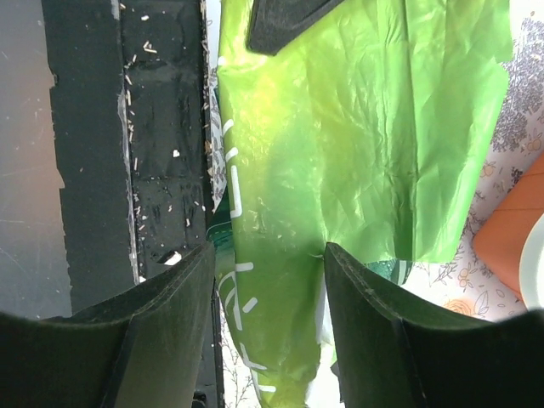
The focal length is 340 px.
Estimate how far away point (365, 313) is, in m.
0.083
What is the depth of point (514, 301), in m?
0.347
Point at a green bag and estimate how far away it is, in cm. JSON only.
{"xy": [358, 131], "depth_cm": 15.5}
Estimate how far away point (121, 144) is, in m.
0.274
